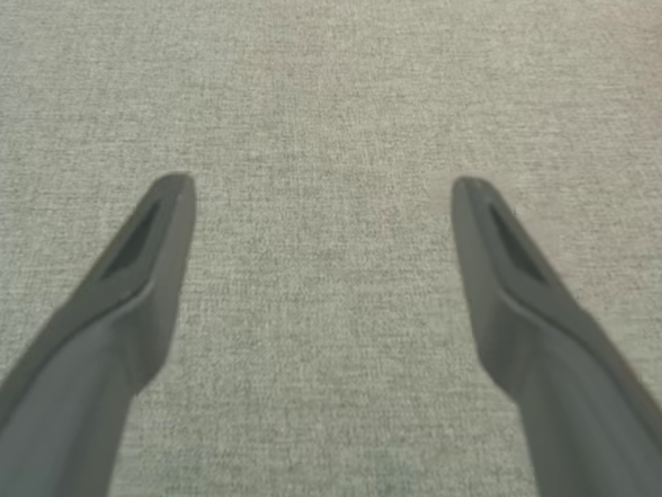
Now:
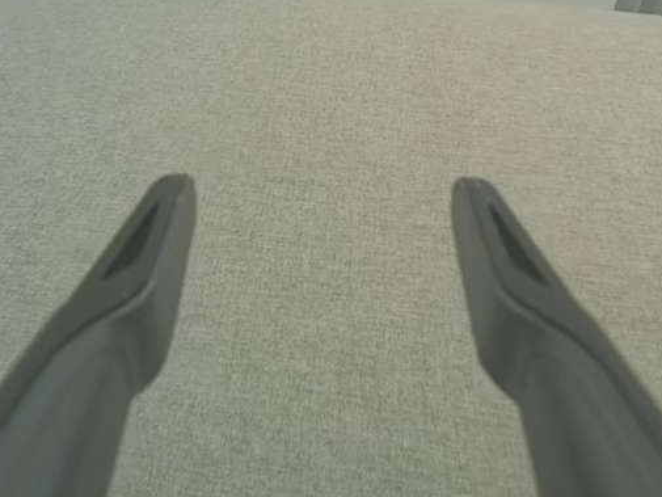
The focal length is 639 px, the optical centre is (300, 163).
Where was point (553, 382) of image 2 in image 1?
on the gripper
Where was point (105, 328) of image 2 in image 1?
on the gripper
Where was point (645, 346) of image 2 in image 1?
hidden
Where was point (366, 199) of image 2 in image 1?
[188, 133]
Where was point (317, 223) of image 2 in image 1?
[123, 170]
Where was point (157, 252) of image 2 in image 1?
on the gripper
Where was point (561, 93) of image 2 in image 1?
out of view
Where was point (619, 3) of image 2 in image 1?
out of view
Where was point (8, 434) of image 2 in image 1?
on the gripper
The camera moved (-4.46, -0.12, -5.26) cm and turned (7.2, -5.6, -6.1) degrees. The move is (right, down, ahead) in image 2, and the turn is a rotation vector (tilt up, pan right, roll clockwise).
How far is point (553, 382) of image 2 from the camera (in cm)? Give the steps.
Match in image 1: it moves with the camera, so can't triangulate
Depth by eye: about 7.3 cm
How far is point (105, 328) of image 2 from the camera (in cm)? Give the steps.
Match in image 1: it moves with the camera, so can't triangulate
Depth by eye: about 7.6 cm
